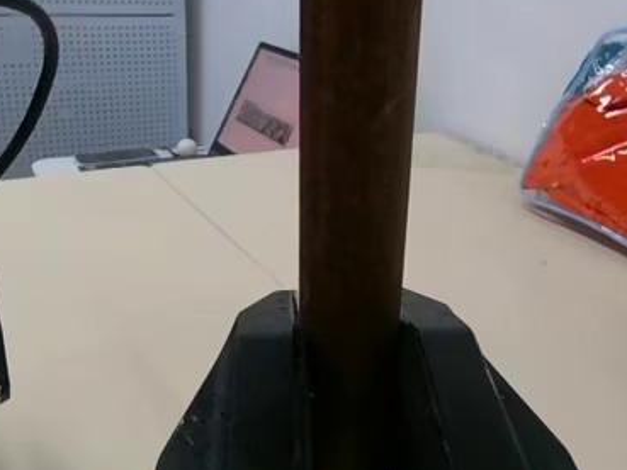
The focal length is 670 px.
What distance is point (250, 389) from the camera at? (in cm)
Around 6.9 centimeters.
Tell me how far into the scene point (325, 75) sits, measured from the camera. (in cm)
It's about 7.0 centimeters away.
Report the depth value at point (282, 348). (in cm)
I'd estimate 7.5 centimeters.
Tell me if point (478, 353) is nearer to the camera than 6 centimeters. True or false?
False
Point (361, 253) is how far from the camera? (in cm)
It's roughly 7.5 centimeters from the lens.
Give the depth of point (335, 129) relative to the camera. (in cm)
7.1 centimeters.
Looking at this photo, what's the depth of point (318, 22)? (in cm)
About 7.0 centimeters from the camera.
